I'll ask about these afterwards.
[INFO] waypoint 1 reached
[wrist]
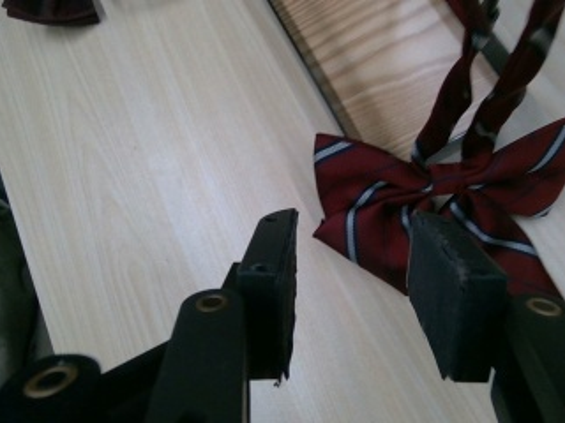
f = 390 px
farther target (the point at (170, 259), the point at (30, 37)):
the point at (30, 37)
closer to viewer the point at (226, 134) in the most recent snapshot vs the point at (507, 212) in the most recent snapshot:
the point at (507, 212) in the most recent snapshot
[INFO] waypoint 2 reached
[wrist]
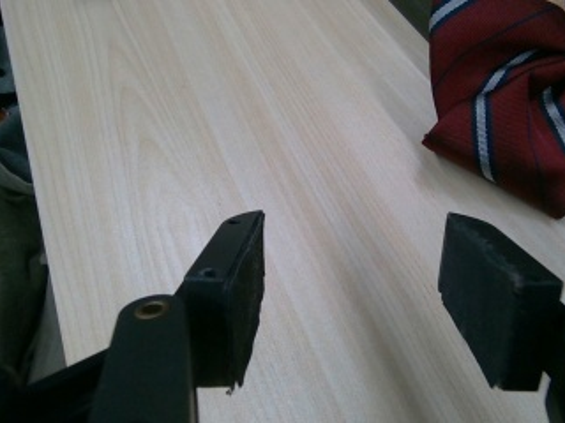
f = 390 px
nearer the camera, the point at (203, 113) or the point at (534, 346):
the point at (534, 346)
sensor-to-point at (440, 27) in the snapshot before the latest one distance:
22 centimeters
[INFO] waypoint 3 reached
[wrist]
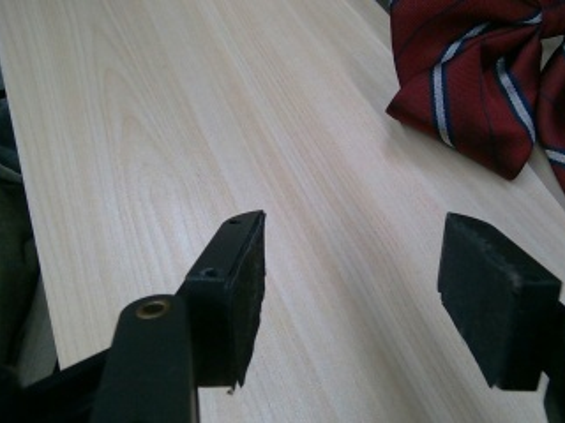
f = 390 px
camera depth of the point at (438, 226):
16 centimeters
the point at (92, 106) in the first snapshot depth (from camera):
29 centimeters
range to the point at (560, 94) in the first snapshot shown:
21 centimeters
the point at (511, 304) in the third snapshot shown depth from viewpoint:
7 centimeters
